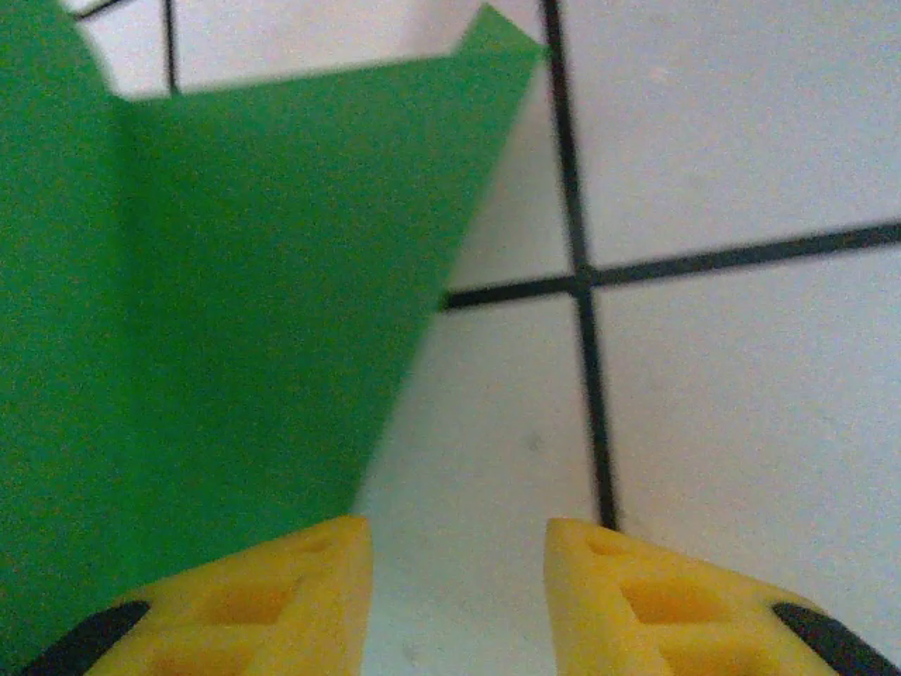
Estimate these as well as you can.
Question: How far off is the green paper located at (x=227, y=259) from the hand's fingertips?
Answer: 3.1 in.

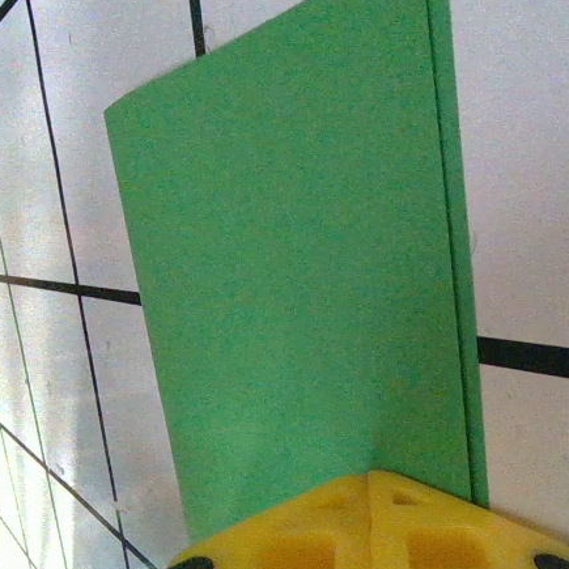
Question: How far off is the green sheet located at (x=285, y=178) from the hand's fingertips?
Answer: 2.3 in.

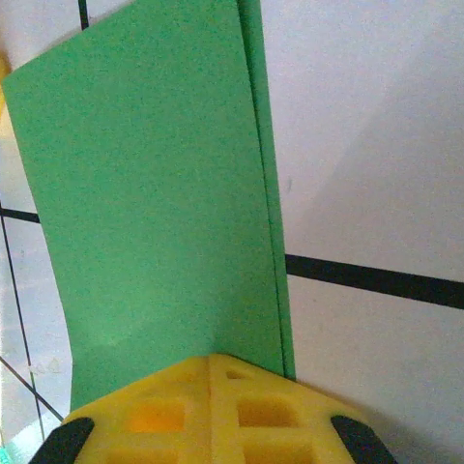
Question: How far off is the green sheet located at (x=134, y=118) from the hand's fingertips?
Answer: 2.5 in.

